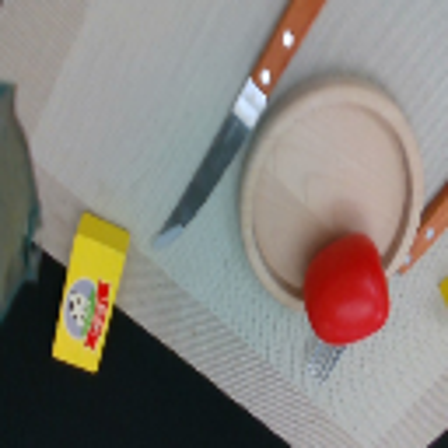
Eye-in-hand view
When handing tools across in bottom-to-top image order, which of the yellow butter block at x=99, y=246 or the orange handle at x=299, y=15 passes over last? Answer in JSON.
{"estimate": "the orange handle"}
If the yellow butter block at x=99, y=246 were pushed sideways until it fit snugly against the orange handle at x=299, y=15, which way would it travel in the photo, left or right? Answer in JSON.
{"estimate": "right"}
